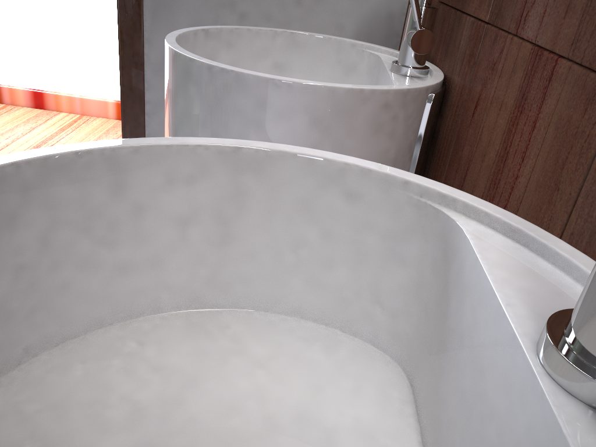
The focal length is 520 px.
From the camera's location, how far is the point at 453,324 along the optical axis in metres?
0.33

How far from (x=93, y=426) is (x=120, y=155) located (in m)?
0.18

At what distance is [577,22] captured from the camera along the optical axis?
0.39 metres

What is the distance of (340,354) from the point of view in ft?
1.40

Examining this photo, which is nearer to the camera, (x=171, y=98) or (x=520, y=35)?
(x=520, y=35)

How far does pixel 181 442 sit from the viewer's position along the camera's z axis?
0.34 m

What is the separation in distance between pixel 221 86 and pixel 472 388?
47 centimetres

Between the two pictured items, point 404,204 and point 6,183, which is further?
point 404,204

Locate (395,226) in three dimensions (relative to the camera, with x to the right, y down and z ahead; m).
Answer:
(0.07, 0.00, 0.39)

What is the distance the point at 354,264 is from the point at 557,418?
0.75 ft

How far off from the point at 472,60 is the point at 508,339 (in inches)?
18.6

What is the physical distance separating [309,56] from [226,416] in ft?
2.50

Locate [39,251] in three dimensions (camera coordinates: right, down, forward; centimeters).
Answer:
(-18, 2, 35)

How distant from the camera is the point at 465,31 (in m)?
0.68

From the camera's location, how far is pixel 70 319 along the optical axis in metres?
0.40

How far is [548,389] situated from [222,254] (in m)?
0.28

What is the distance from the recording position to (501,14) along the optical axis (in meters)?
0.56

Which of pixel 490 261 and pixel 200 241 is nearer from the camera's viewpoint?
pixel 490 261

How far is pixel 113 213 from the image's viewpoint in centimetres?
38

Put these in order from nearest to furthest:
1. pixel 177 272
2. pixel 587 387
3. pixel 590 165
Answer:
pixel 587 387, pixel 590 165, pixel 177 272

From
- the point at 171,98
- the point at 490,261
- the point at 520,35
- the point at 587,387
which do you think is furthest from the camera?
the point at 171,98

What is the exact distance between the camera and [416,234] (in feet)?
1.25

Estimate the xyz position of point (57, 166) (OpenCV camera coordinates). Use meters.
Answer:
(-0.16, -0.04, 0.34)
